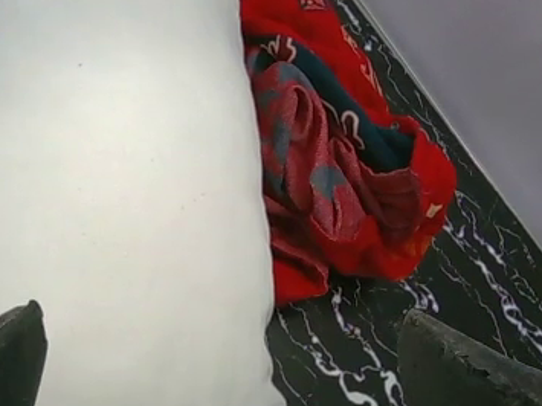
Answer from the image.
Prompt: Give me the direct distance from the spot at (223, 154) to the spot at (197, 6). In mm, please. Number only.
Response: 140

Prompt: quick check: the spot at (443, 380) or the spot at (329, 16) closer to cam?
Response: spot at (443, 380)

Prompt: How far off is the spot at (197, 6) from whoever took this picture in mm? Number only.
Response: 480

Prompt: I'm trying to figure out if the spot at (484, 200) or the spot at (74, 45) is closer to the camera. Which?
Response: spot at (74, 45)

